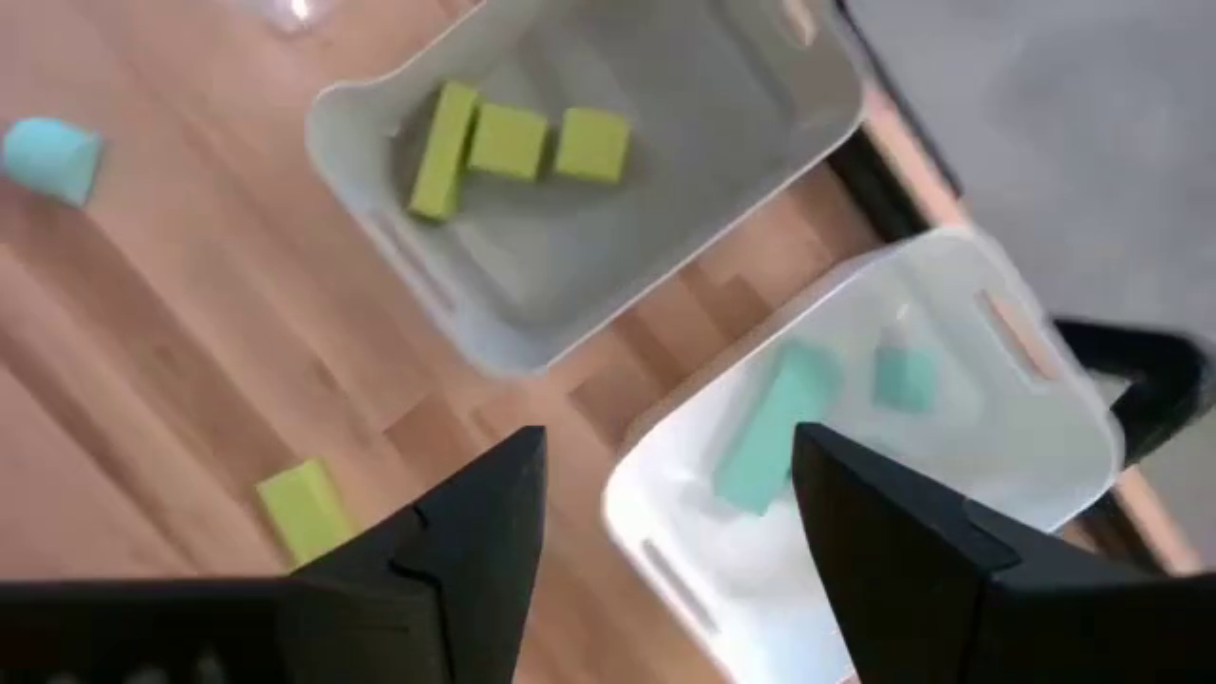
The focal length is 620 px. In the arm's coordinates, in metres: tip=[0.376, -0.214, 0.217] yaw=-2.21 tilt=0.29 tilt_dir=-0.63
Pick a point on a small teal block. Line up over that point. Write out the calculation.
Small teal block: at (795, 401)
Spot straight below the gripper: (640, 350)
Offset right in the picture ≈ 0.081 m
Offset up in the picture ≈ -0.025 m
Picture right, in the arm's axes = (cos(yaw), sin(yaw)) = (cos(-2.21), sin(-2.21)) = (-0.597, -0.803)
Picture up, in the arm's axes = (-sin(yaw), cos(yaw)) = (0.803, -0.597)
Move = offset right × picture right + offset up × picture up = 0.081 × (-0.597, -0.803) + (-0.025) × (0.803, -0.597) = (-0.068, -0.050) m
Target = tip + move = (0.376, -0.214) + (-0.068, -0.050) = (0.308, -0.264) m
Length of the move = √((-0.068)² + (-0.050)²) = 0.084 m
Lined up to begin with (within 0.02 m)? 0.084 ≥ 0.02, so no
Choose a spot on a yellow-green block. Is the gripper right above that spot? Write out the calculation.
Yellow-green block: at (297, 493)
Spot straight below the gripper: (640, 350)
Offset right in the picture ≈ -0.179 m
Offset up in the picture ≈ -0.074 m
Picture right, in the arm's axes = (cos(yaw), sin(yaw)) = (cos(-2.21), sin(-2.21)) = (-0.597, -0.803)
Picture up, in the arm's axes = (-sin(yaw), cos(yaw)) = (0.803, -0.597)
Move = offset right × picture right + offset up × picture up = -0.179 × (-0.597, -0.803) + (-0.074) × (0.803, -0.597) = (0.047, 0.188) m
Target = tip + move = (0.376, -0.214) + (0.047, 0.188) = (0.423, -0.026) m
Length of the move = √(0.047² + 0.188²) = 0.194 m
Lined up (within 0.02 m)? 0.194 ≥ 0.02, so no
